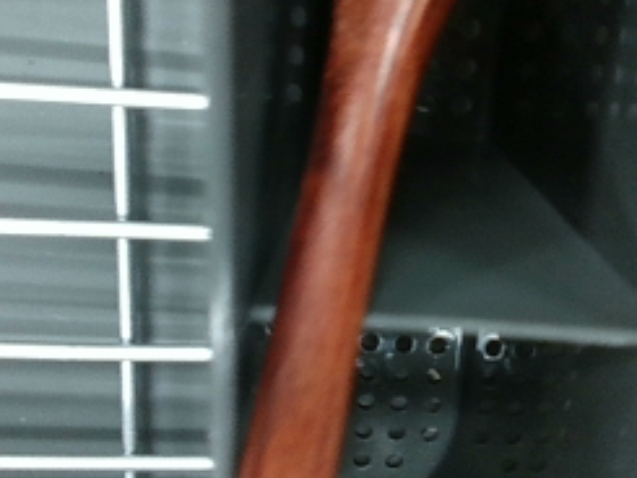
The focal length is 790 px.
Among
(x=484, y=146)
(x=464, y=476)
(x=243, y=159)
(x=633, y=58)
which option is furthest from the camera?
(x=464, y=476)

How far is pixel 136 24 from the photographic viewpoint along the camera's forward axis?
0.584 ft

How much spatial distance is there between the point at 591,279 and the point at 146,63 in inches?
4.68

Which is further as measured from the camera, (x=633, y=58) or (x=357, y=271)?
(x=633, y=58)

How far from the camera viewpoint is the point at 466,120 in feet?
0.559

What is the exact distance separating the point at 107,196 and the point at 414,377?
0.281 feet

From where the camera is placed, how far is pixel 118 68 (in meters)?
0.172

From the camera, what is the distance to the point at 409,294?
0.297ft

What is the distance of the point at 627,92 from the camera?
0.107 m

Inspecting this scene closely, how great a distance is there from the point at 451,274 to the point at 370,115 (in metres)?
0.028

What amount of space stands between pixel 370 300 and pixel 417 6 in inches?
1.27

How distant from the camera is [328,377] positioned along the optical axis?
3.12 inches

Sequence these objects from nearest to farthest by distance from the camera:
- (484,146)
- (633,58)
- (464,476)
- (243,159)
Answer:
(243,159), (633,58), (484,146), (464,476)

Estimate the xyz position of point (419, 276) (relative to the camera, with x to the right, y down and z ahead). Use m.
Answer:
(0.012, 0.005, 0.096)

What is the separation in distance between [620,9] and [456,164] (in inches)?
1.86

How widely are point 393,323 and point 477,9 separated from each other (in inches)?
3.92

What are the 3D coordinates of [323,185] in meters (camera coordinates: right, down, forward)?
(0.001, -0.005, 0.079)

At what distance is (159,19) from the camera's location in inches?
7.00

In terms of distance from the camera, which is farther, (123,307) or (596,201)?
(123,307)

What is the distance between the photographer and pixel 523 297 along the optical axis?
9.2 cm

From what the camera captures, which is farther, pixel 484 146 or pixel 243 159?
pixel 484 146

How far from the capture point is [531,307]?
8.9 cm

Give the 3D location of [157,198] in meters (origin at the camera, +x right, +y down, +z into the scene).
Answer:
(-0.038, -0.010, 0.191)
